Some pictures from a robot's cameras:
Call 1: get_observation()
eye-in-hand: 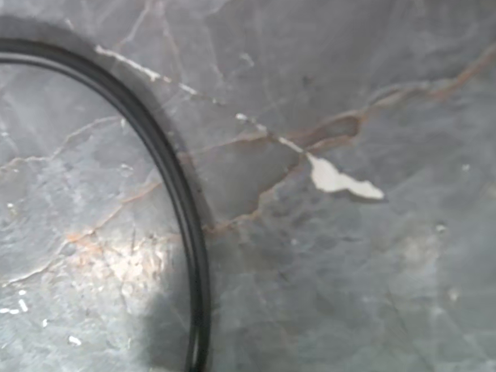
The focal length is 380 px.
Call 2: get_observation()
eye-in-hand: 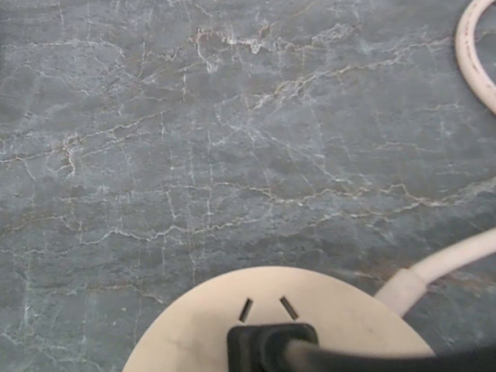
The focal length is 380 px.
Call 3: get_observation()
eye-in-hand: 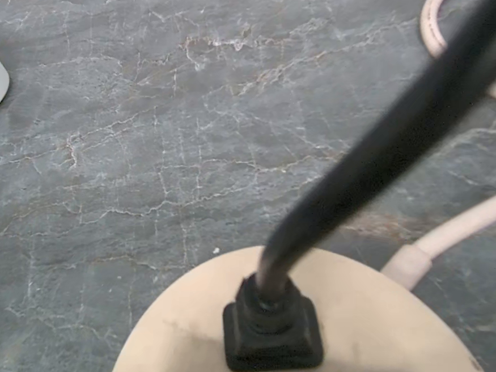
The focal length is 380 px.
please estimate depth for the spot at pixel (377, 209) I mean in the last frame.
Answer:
Looks like 0.167 metres.
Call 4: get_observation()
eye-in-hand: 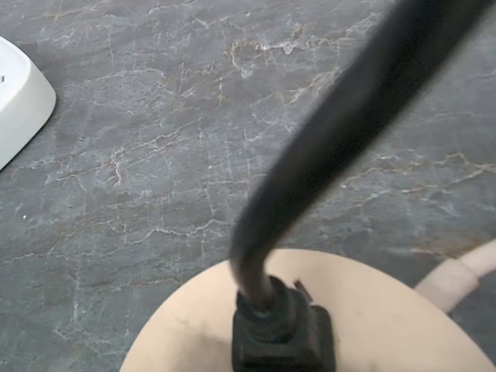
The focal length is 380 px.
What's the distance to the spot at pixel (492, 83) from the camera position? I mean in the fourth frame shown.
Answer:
About 0.176 metres.
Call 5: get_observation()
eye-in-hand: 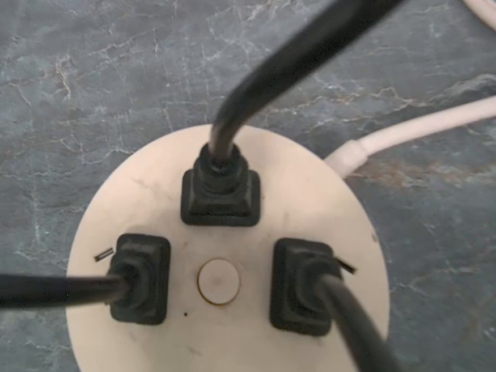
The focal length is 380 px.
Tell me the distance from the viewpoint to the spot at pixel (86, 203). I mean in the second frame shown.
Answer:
It's about 0.168 metres away.
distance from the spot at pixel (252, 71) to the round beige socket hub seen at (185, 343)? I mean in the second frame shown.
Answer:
About 0.130 metres apart.
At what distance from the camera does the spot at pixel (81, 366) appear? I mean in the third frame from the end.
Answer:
It's 0.140 metres away.
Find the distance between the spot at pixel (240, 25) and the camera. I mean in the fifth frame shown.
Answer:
0.188 metres or so.
